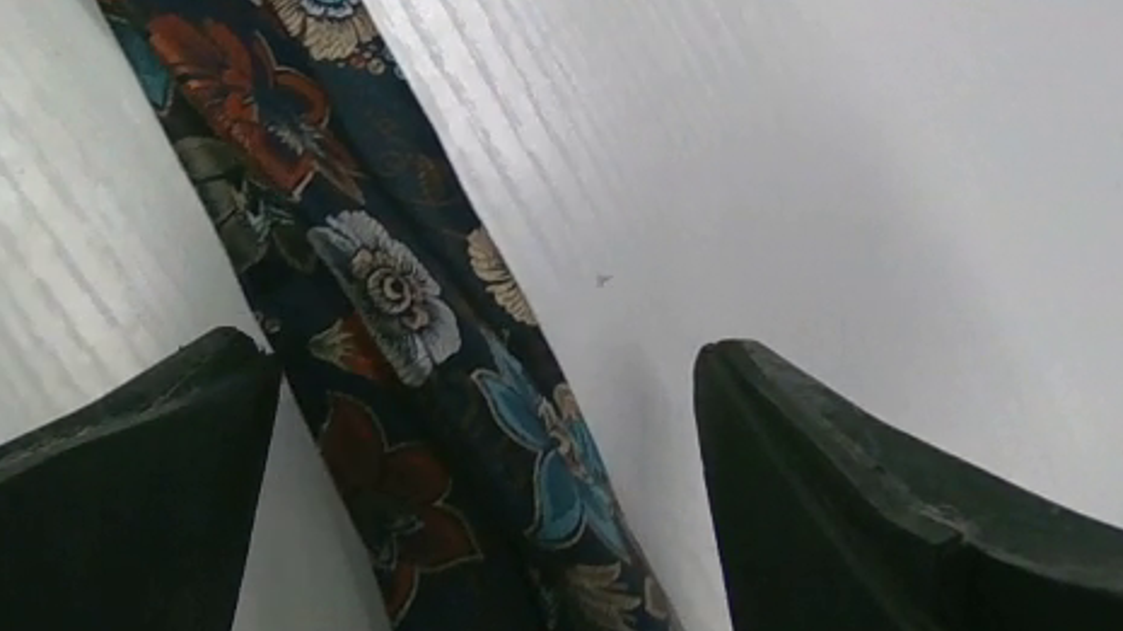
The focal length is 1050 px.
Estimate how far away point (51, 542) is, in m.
0.078
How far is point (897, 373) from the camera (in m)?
0.191
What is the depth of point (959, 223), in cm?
19.2
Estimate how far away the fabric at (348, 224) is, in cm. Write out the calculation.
Real size: about 3.8 cm
Edges: (240, 279), (452, 172)
Size in pixels = sqrt((452 - 240)^2 + (279 - 172)^2) = 237 px
Depth = focal length * real size / size in pixels = 1050 * 3.8 / 237 = 16.8 cm
